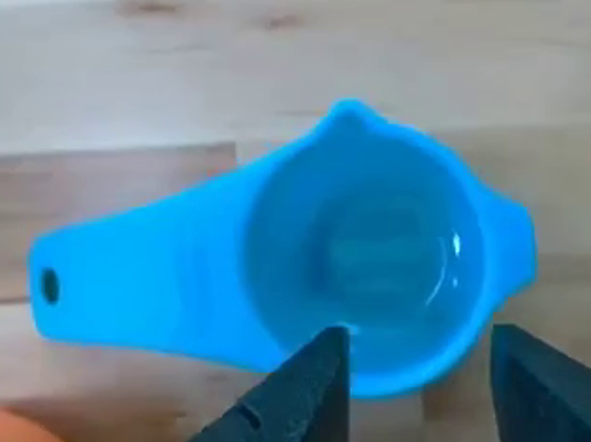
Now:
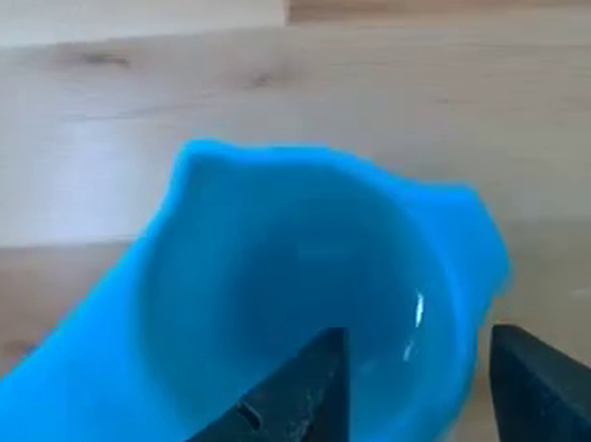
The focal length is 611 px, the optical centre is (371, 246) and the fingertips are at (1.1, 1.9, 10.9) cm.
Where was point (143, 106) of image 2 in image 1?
[187, 45]
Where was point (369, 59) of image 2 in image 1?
[361, 7]
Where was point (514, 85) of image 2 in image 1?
[474, 27]
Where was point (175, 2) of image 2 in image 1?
out of view
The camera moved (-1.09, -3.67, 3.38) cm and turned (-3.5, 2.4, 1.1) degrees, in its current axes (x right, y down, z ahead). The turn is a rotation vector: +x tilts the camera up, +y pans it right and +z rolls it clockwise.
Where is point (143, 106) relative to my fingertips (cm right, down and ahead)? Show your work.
Match in image 1: (187, 45)
Lens distortion: small
Without the rotation = (187, 45) rotated by (3.5, -2.4, -1.1) degrees = (150, 4)
Disparity in y = 4 - 106 = -102 px
Pixels from centre = 4 - 246 = -242 px
Depth = (focal length * move down - pixels from centre * move ahead) / disparity = (611 * (-3.67) - (-242) * 3.38) / (-102) = (-2242.37 - (-817.96)) / (-102) = -1424.41 / (-102) = 14.0 cm
Right of the camera = (x - centre x) * depth / focal length = (143 - 371) * 14.0 / 611 = -5.2 cm
Down from the camera = (y - centre y) * depth / focal length = (106 - 246) * 14.0 / 611 = -3.2 cm
Offset = (right, down, depth) - fingertips = (-5.2, -3.2, 14.0) - (1.1, 1.9, 10.9) = (-6.3, -5.1, 3.1) cm
Would the fingertips close on that exact spot? no
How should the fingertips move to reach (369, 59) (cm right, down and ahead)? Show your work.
Match in image 1: (361, 7)
Lens distortion: small
Without the rotation = (361, 7) rotated by (3.5, -2.4, -1.1) degrees = (330, -37)
Disparity in y = -37 - 59 = -96 px
Pixels from centre = -37 - 246 = -283 px
Depth = (focal length * move down - pixels from centre * move ahead) / disparity = (611 * (-3.67) - (-283) * 3.38) / (-96) = (-2242.37 - (-956.54)) / (-96) = -1285.83 / (-96) = 13.4 cm
Right of the camera = (x - centre x) * depth / focal length = (369 - 371) * 13.4 / 611 = 0.0 cm
Down from the camera = (y - centre y) * depth / focal length = (59 - 246) * 13.4 / 611 = -4.1 cm
Offset = (right, down, depth) - fingertips = (0.0, -4.1, 13.4) - (1.1, 1.9, 10.9) = (-1.1, -6.0, 2.5) cm
Would the fingertips close on that exact spot? no
